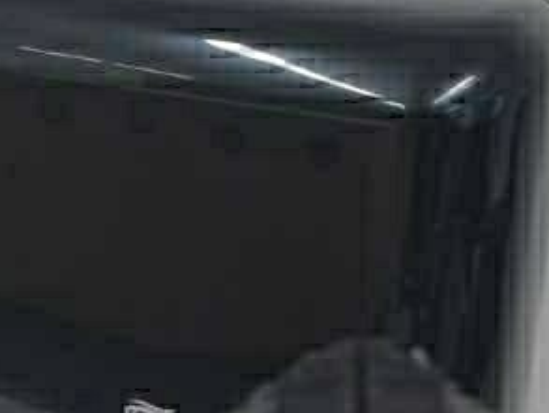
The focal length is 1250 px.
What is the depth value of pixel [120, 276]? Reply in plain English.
I'd estimate 53.7cm.
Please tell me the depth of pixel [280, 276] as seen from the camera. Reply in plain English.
Somewhere near 51.3cm.
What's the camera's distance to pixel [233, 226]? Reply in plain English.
About 51.2cm from the camera.
